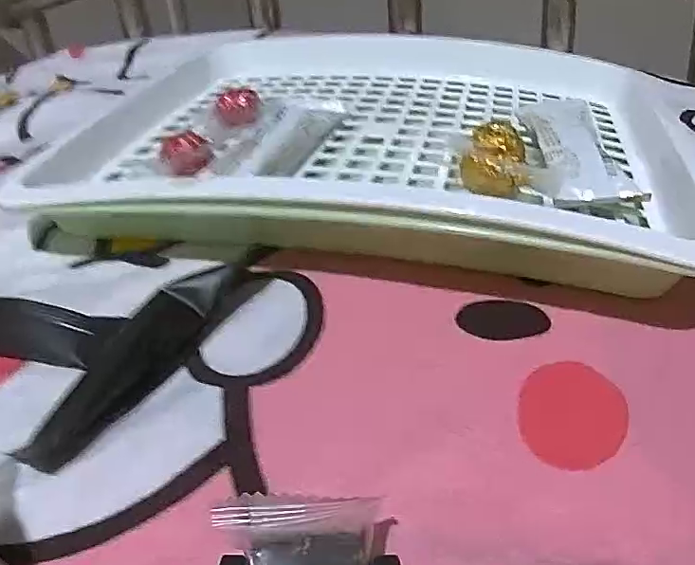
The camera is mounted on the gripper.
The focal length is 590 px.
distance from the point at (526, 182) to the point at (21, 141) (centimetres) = 37.2
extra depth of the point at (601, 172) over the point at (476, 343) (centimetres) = 4.3
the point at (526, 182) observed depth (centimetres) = 22.3
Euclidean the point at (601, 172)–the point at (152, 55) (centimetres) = 45.1
